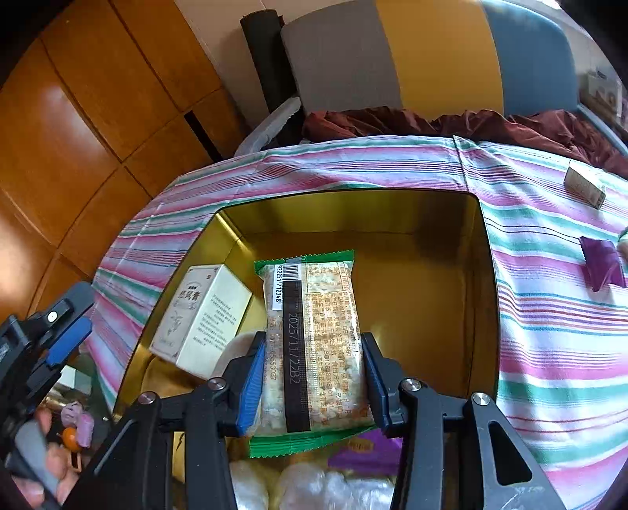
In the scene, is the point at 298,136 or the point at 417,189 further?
the point at 298,136

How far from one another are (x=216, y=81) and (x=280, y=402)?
143.0cm

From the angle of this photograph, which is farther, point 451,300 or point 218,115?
point 218,115

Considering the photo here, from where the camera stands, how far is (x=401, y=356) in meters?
0.16

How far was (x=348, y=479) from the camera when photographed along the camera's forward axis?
93 millimetres

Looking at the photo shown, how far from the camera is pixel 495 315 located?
0.318 feet

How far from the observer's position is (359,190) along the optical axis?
19.1 centimetres

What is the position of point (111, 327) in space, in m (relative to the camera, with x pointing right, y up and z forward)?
(-0.371, -0.099, 0.320)

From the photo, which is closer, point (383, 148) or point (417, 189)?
point (417, 189)

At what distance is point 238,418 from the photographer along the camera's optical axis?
0.07m

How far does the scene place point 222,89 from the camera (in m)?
0.95

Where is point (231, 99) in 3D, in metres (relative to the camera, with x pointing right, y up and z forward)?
(-0.447, 0.968, 1.019)

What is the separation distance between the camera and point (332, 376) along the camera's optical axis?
97 mm

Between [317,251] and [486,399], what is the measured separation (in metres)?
0.20

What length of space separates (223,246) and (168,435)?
0.25 meters

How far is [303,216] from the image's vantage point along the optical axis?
0.788 ft

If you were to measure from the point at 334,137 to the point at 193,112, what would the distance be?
864 millimetres
